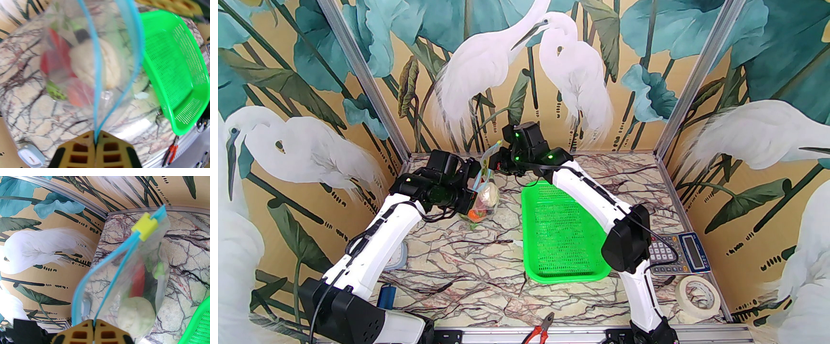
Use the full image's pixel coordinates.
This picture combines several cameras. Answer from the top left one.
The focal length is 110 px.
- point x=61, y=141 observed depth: 29 cm
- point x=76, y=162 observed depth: 6 cm
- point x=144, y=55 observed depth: 22 cm
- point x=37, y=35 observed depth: 33 cm
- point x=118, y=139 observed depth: 7 cm
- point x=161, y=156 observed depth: 28 cm
